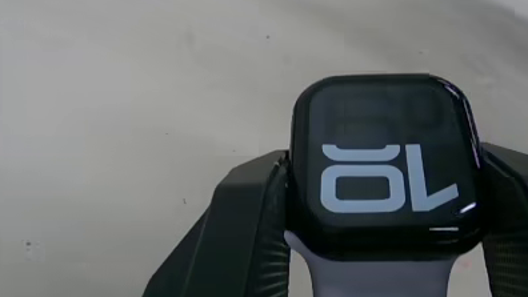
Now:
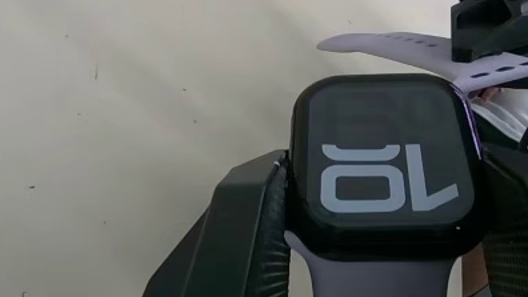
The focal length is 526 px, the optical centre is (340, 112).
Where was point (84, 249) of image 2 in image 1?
hidden
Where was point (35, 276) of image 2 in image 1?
hidden
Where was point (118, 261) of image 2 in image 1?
hidden
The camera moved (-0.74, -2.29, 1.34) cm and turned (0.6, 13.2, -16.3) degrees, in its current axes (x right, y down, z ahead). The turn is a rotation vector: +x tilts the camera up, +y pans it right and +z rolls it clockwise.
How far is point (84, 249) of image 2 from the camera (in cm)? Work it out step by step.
Match in image 1: hidden, so can't triangulate
Depth by eye: about 15.6 cm
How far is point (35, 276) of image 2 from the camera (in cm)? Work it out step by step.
Match in image 1: hidden, so can't triangulate
Depth by eye: about 14.3 cm
